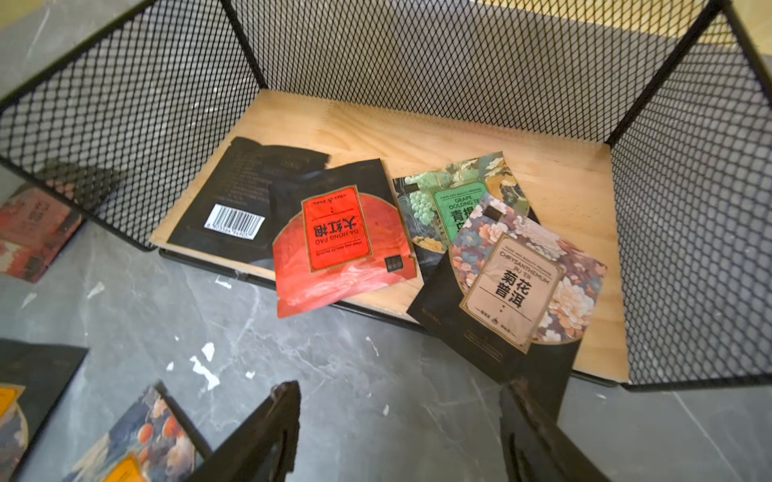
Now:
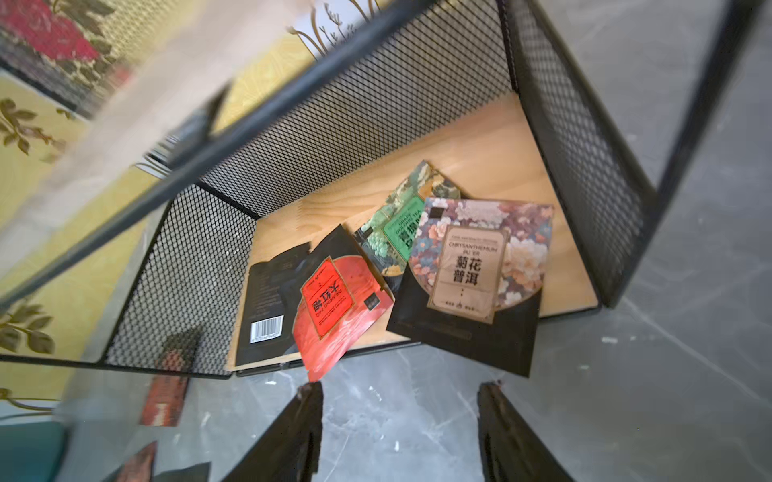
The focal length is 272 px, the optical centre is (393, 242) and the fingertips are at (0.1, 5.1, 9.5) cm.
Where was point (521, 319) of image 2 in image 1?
[557, 363]
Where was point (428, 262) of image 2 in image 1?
[471, 260]
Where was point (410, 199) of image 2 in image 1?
[473, 182]
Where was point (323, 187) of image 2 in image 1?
[364, 105]
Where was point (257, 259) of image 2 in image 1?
[247, 134]
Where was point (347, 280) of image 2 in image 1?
[370, 224]
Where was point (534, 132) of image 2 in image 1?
[616, 195]
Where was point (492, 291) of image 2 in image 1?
[534, 321]
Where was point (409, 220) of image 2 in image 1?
[468, 203]
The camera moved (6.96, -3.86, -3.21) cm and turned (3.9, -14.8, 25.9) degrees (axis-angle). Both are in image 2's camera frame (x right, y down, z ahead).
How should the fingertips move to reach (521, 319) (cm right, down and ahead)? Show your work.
In image 1: (557, 363)
Lens distortion: small
With the camera's turn undone = (557, 363) rotated by (-3.9, 14.8, -25.9) degrees = (736, 292)
Disparity in x = 736 - 521 = 215 px
Pixels from centre = 736 - 393 = 343 px
Depth = (focal length × move right - pixels from centre × move ahead) / disparity = (272 × 6.96 - 343 × (-3.21)) / 215 = (1893.12 - (-1101.03)) / 215 = 2994.15 / 215 = 13.9 cm
Right of the camera ≈ 6.6 cm
Down from the camera ≈ 3.7 cm
From the fingertips = (right, down, depth) - fingertips = (6.6, 3.7, 13.9) - (0.1, 5.1, 9.5) = (6.5, -1.4, 4.4) cm
Between the fingers? no
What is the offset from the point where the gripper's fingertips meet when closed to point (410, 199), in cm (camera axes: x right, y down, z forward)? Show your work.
In image 1: (473, 182)
Lens distortion: small
With the camera's turn undone = (473, 182) rotated by (-3.9, 14.8, -25.9) degrees = (518, 148)
Disparity in x = 518 - 410 = 108 px
Pixels from centre = 518 - 393 = 125 px
Depth = (focal length × move right - pixels from centre × move ahead) / disparity = (272 × 6.96 - 125 × (-3.21)) / 108 = (1893.12 - (-401.25)) / 108 = 2294.37 / 108 = 21.2 cm
Right of the camera ≈ 1.3 cm
Down from the camera ≈ -3.1 cm
From the fingertips = (right, down, depth) - fingertips = (1.3, -3.1, 21.2) - (0.1, 5.1, 9.5) = (1.2, -8.2, 11.7) cm
Between the fingers? no
